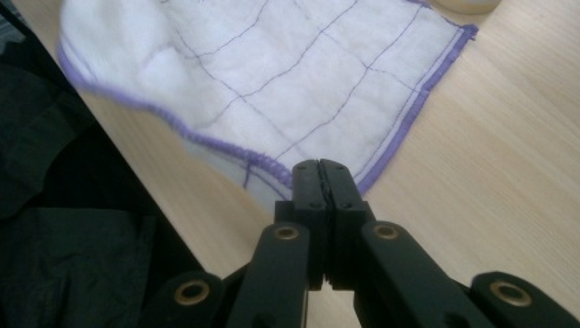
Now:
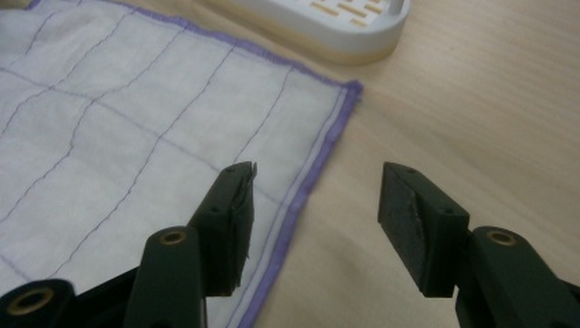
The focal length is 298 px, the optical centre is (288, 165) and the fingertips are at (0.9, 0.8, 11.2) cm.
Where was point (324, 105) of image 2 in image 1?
[445, 36]
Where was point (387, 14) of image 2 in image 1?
out of view
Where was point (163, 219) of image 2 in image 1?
[325, 85]
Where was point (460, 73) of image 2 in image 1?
[546, 35]
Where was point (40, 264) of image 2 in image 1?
[240, 86]
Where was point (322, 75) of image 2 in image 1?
[442, 16]
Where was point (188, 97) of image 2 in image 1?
[341, 8]
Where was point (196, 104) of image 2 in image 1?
[347, 14]
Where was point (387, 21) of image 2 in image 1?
out of view
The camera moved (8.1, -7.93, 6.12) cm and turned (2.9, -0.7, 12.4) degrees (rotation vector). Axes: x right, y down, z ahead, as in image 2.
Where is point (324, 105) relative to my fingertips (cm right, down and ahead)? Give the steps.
In image 1: (445, 36)
Lens distortion: small
Without the rotation = (445, 36) rotated by (-2.9, 0.7, -12.4) degrees = (417, 22)
Parallax in x = 417 - 324 = 93 px
Pixels from centre = 417 - 288 = 129 px
Depth = (focal length × move right - pixels from centre × move ahead) / parallax = (298 × 8.1 - 129 × 6.12) / 93 = (2413.8 - 789.48) / 93 = 1624.32 / 93 = 17.5 cm
Right of the camera = (x - centre x) × depth / focal length = (324 - 288) × 17.5 / 298 = 2.1 cm
Down from the camera = (y - centre y) × depth / focal length = (105 - 165) × 17.5 / 298 = -3.5 cm
From the fingertips = (right, down, depth) - fingertips = (2.1, -3.5, 17.5) - (0.9, 0.8, 11.2) = (1.2, -4.3, 6.3) cm
Between the fingers? no
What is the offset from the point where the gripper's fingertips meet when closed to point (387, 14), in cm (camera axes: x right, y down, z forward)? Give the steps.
In image 1: out of view, so can't triangulate
Depth ≈ 17.2 cm
Right of the camera = (x - centre x) × depth / focal length = (387 - 288) × 17.2 / 298 = 5.7 cm
Down from the camera = (y - centre y) × depth / focal length = (14 - 165) × 17.2 / 298 = -8.7 cm
From the fingertips = (right, down, depth) - fingertips = (5.7, -8.7, 17.2) - (0.9, 0.8, 11.2) = (4.8, -9.5, 6.0) cm
Between the fingers? no
